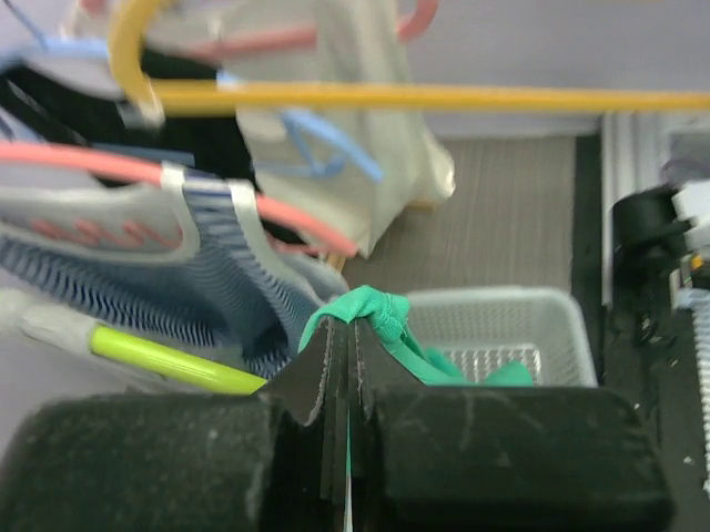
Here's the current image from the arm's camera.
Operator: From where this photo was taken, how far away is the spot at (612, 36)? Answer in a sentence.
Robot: The camera sees the spot at (612, 36) at a depth of 0.637 m.
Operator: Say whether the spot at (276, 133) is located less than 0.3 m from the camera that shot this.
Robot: No
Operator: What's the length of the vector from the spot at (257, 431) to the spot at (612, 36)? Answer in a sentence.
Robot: Measured point to point, the spot at (257, 431) and the spot at (612, 36) are 0.802 m apart.
